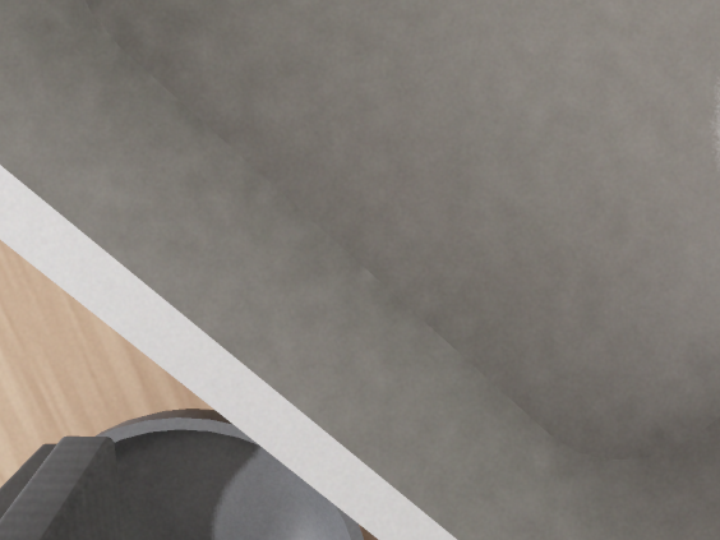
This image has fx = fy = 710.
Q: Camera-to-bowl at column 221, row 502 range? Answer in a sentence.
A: The image puts the bowl at column 221, row 502 at a depth of 0.192m.
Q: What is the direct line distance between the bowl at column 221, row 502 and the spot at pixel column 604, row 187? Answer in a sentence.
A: Between the bowl at column 221, row 502 and the spot at pixel column 604, row 187, the distance is 0.127m.
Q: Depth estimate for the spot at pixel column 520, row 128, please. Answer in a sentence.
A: The scene depth at the spot at pixel column 520, row 128 is 0.159m.
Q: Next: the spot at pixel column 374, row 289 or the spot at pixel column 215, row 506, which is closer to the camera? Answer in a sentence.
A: Comparing how far the spot at pixel column 374, row 289 and the spot at pixel column 215, row 506 are from the camera, the nearer is the spot at pixel column 374, row 289.
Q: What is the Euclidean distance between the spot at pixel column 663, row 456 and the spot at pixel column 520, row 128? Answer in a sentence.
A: The segment joining the spot at pixel column 663, row 456 and the spot at pixel column 520, row 128 has a length of 0.094m.
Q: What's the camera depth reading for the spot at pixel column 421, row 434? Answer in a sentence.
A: The spot at pixel column 421, row 434 is at a depth of 0.118m.
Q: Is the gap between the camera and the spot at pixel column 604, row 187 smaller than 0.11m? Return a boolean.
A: False
